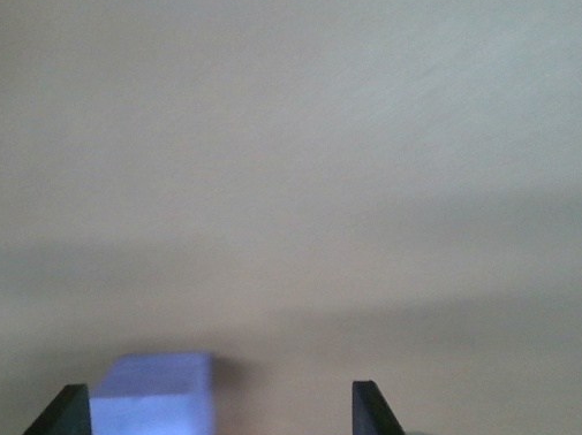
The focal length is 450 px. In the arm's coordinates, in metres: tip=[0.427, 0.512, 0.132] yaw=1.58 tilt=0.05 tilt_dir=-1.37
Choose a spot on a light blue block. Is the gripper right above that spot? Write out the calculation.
Light blue block: at (150, 405)
Spot straight below the gripper: (243, 292)
Gap right in the picture ≈ -0.050 m
Gap up in the picture ≈ -0.051 m
Picture right, in the arm's axes = (cos(yaw), sin(yaw)) = (cos(1.58), sin(1.58)) = (-0.009, 1.000)
Picture up, in the arm's axes = (-sin(yaw), cos(yaw)) = (-1.000, -0.009)
Move = gap right · picture right + gap up · picture up = -0.050 · (-0.009, 1.000) + (-0.051) · (-1.000, -0.009) = (0.051, -0.050) m
Goal = tip + move = (0.427, 0.512) + (0.051, -0.050) = (0.478, 0.462) m
Distance to move = √(0.051² + (-0.050)²) = 0.071 m
Lined up (within 0.02 m)? 0.071 ≥ 0.02, so no
